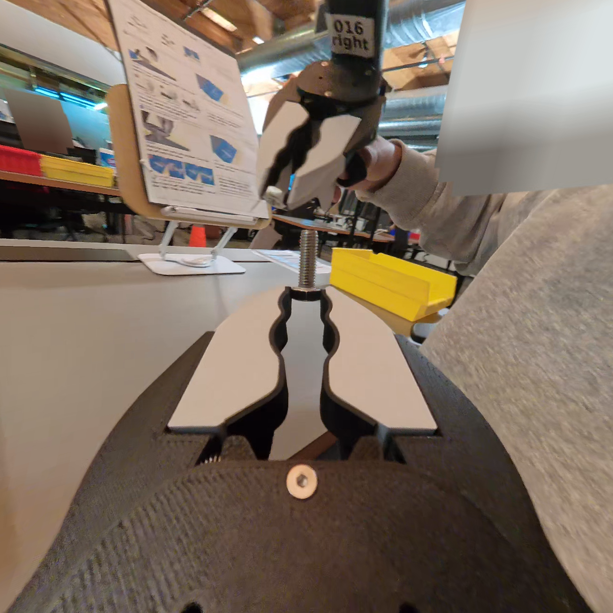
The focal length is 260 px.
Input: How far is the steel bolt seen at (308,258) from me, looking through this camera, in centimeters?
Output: 13.3 cm
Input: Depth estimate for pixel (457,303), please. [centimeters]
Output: 22.5 cm
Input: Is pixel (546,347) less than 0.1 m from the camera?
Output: no
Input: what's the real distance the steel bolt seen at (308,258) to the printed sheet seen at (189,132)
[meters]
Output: 0.577 m
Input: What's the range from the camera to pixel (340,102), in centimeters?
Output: 20.8 cm
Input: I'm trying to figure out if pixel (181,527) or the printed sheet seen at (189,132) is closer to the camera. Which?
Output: pixel (181,527)
